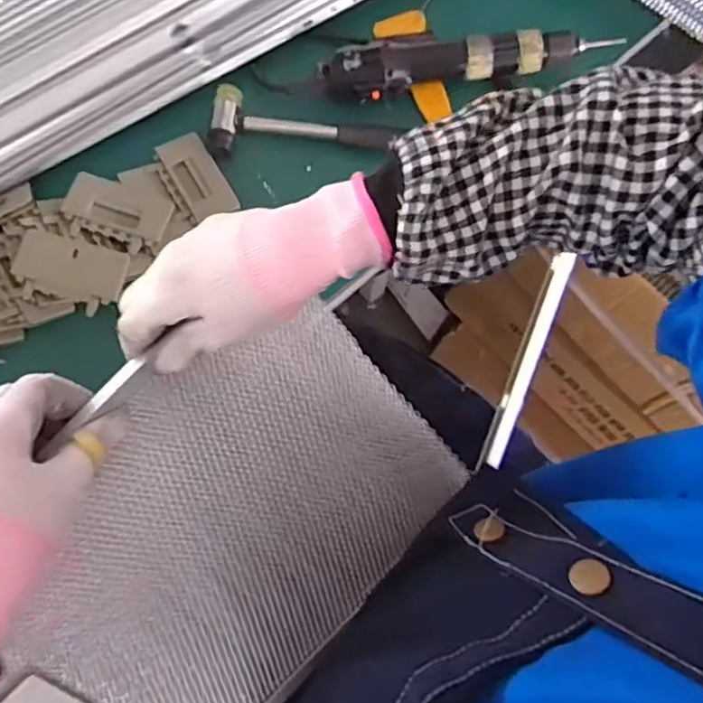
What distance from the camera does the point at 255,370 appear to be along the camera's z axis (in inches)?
16.26

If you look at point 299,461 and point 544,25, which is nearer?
point 299,461

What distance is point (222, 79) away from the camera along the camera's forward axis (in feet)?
1.84

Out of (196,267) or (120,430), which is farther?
(120,430)

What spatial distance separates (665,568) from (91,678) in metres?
0.35

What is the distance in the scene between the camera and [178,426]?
0.40 m

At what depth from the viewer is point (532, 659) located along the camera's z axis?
260mm

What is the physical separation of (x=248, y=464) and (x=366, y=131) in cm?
31.7

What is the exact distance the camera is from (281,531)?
446 millimetres

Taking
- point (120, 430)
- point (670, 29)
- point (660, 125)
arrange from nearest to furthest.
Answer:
point (660, 125) → point (120, 430) → point (670, 29)

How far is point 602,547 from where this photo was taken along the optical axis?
0.29m

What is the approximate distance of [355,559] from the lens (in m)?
0.47

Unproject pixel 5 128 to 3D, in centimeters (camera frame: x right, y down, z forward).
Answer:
(-30.4, -19.6, 53.6)

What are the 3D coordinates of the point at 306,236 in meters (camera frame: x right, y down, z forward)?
(-0.023, -0.058, 0.319)

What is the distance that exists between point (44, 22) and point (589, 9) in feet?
1.66

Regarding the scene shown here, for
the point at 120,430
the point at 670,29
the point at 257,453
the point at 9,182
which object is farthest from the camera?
the point at 670,29

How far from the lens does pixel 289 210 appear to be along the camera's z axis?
334 mm

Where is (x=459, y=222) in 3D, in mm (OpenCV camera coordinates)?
(53, -65, 321)

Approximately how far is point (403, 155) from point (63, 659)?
365 millimetres

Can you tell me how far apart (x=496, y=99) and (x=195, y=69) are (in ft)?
1.06

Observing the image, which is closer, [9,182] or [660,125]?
[660,125]

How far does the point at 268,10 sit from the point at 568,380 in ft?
1.94

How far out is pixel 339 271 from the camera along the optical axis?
328 millimetres
